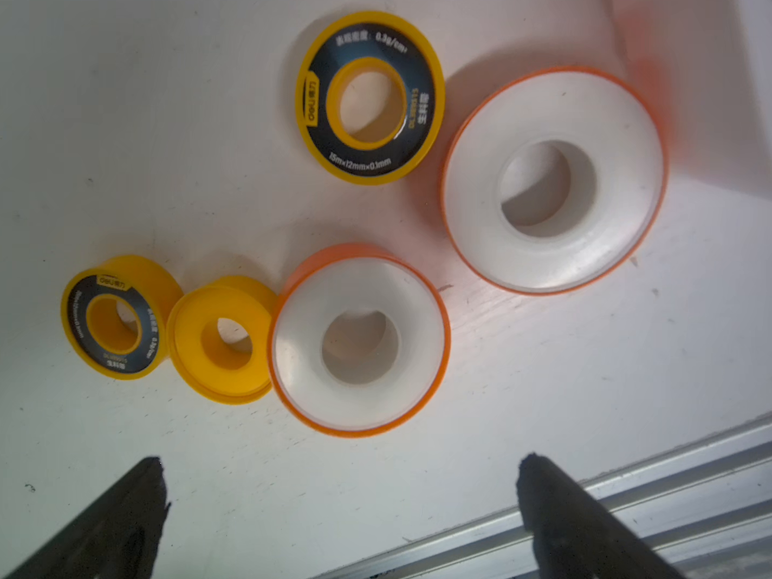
If the gripper ignored the item closer to the image's bottom edge, which of the plain yellow roll at pixel (223, 340) or the aluminium rail at pixel (682, 483) would it pick? the plain yellow roll
Scanning the photo from top to bottom, which of the plain yellow roll at pixel (223, 340) or the aluminium rail at pixel (682, 483) would you reach last? the aluminium rail
A card covers exactly one half of the image, left or right. Which half must it be if the plain yellow roll at pixel (223, 340) is hidden? left
If only the left half of the picture were kept, would the plain yellow roll at pixel (223, 340) be cropped out? no
